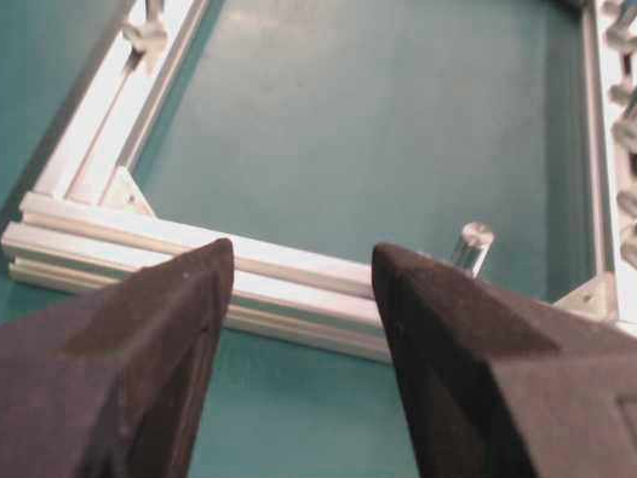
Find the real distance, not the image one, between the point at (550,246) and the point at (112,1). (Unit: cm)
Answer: 30.4
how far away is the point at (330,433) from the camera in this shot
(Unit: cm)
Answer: 32.3
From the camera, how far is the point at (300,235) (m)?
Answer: 0.385
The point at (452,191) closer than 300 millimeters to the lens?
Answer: nope
